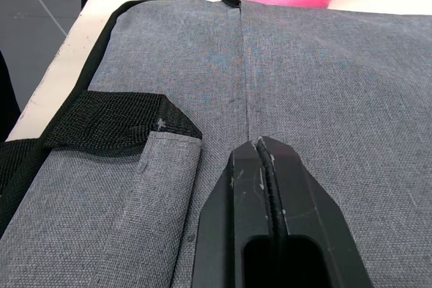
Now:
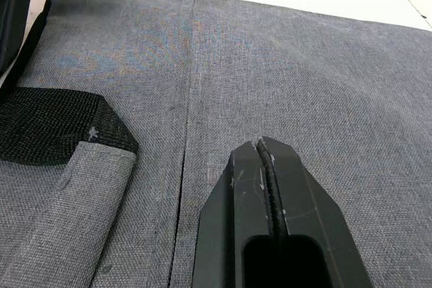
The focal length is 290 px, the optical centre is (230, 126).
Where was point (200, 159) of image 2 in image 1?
hidden
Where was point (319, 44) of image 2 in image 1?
[364, 38]
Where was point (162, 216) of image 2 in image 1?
hidden
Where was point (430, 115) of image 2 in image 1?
out of view
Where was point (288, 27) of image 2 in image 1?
[331, 25]
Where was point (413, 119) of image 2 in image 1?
out of view
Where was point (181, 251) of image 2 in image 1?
hidden
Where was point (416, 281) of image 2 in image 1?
out of view
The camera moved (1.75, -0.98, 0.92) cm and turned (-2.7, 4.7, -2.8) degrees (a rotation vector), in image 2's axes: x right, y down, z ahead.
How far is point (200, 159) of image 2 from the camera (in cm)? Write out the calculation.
Same point in image 1: hidden, so can't triangulate
Depth by eye ≈ 10.4 cm
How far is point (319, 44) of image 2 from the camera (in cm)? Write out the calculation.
Same point in image 1: (364, 38)
Lens distortion: small
Without the rotation = (364, 38) rotated by (2.7, -4.7, 2.8) degrees = (342, 32)
Disparity in x = 342 − 319 = 23 px
Pixels from centre = 342 − 230 = 112 px
Depth = (focal length × move right − pixels from centre × move ahead) ÷ disparity = (290 × 1.75 − 112 × 0.92) ÷ 23 = (507.5 − 103.04) ÷ 23 = 404.46 ÷ 23 = 17.6 cm
